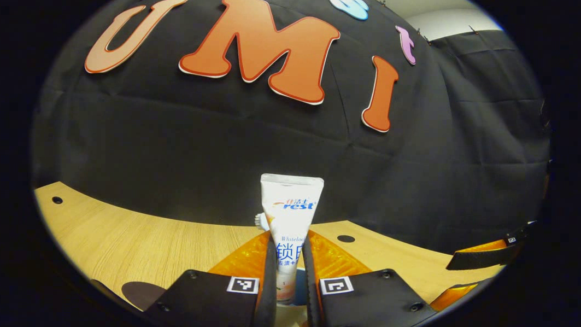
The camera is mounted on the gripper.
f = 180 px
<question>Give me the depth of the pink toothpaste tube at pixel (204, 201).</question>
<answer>The camera can't see the pink toothpaste tube from here.</answer>
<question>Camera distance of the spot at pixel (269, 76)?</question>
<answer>About 37.1 cm</answer>
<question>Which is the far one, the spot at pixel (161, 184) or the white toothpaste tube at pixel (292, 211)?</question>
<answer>The spot at pixel (161, 184)</answer>
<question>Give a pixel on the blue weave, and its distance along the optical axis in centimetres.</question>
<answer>I can't find the blue weave in this picture.</answer>
